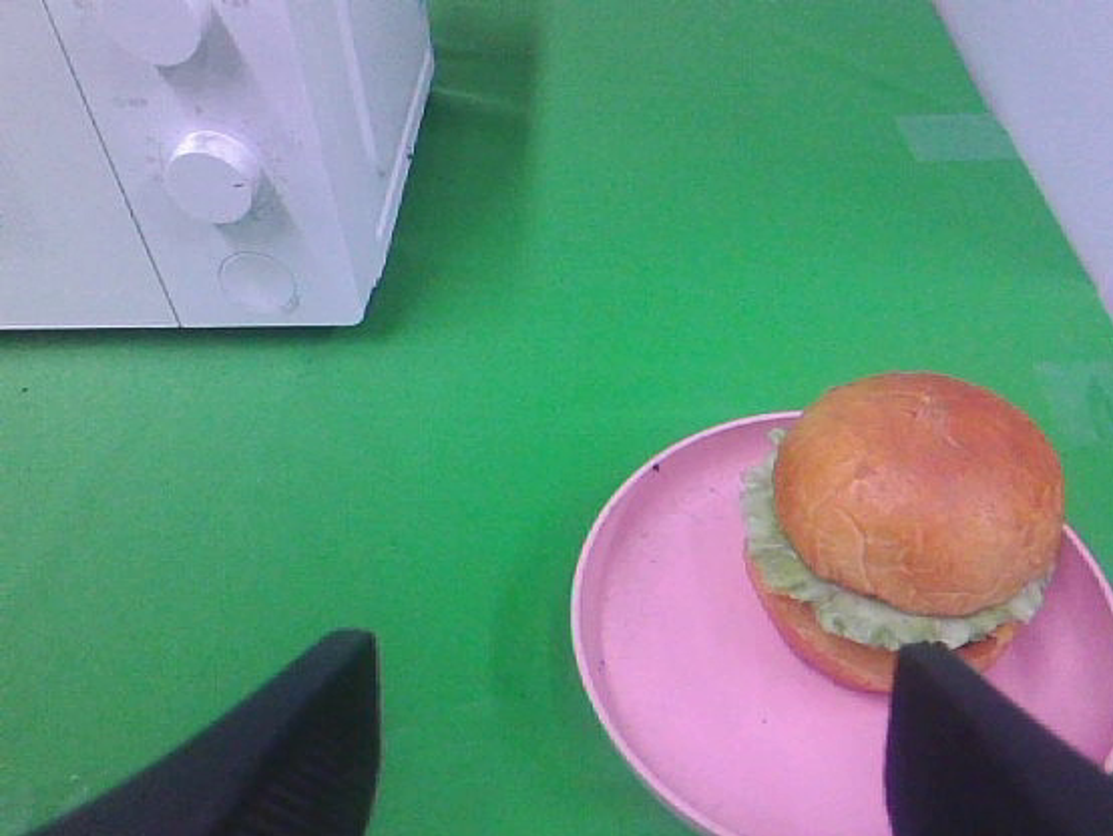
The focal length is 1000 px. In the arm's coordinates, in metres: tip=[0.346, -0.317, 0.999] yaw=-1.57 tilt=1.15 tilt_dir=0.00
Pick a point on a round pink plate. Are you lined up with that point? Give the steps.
Round pink plate: at (684, 666)
Spot straight below the gripper: below the picture
Offset right in the picture ≈ 0.022 m
Offset up in the picture ≈ 0.152 m
Picture right, in the arm's axes = (cos(yaw), sin(yaw)) = (cos(-1.57), sin(-1.57)) = (0.001, -1.000)
Picture up, in the arm's axes = (-sin(yaw), cos(yaw)) = (1.000, 0.001)
Move = offset right × picture right + offset up × picture up = 0.022 × (0.001, -1.000) + 0.152 × (1.000, 0.001) = (0.152, -0.022) m
New position = tip + move = (0.346, -0.317) + (0.152, -0.022) = (0.498, -0.339) m
Length of the move = √(0.152² + (-0.022)²) = 0.154 m
Lined up (within 0.02 m)? 0.154 ≥ 0.02, so no
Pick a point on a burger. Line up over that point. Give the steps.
Burger: at (915, 519)
Spot straight below the gripper: below the picture
Offset right in the picture ≈ 0.094 m
Offset up in the picture ≈ 0.153 m
Picture right, in the arm's axes = (cos(yaw), sin(yaw)) = (cos(-1.57), sin(-1.57)) = (0.001, -1.000)
Picture up, in the arm's axes = (-sin(yaw), cos(yaw)) = (1.000, 0.001)
Move = offset right × picture right + offset up × picture up = 0.094 × (0.001, -1.000) + 0.153 × (1.000, 0.001) = (0.153, -0.094) m
New position = tip + move = (0.346, -0.317) + (0.153, -0.094) = (0.499, -0.411) m
Length of the move = √(0.153² + (-0.094)²) = 0.180 m
Lined up to begin with (within 0.02 m)? 0.180 ≥ 0.02, so no
